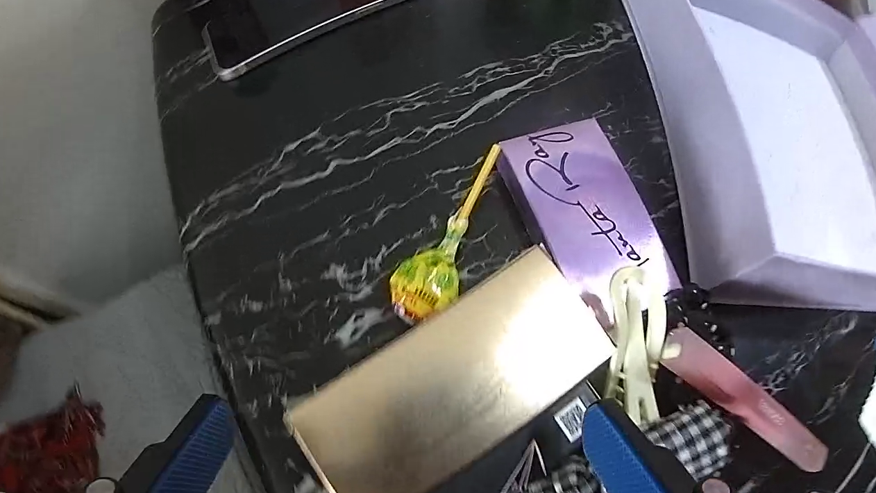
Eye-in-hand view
What displacement of the gold box near [426, 405], in camera-frame left/right, up/down and forward/back, would make it coincide with the lilac box near [573, 191]? Roughly is fine. Answer: Right: 2 inches, up: 3 inches and forward: 1 inch.
Is the gold box near [426, 405] wider than a width of 4 inches? Answer: No.
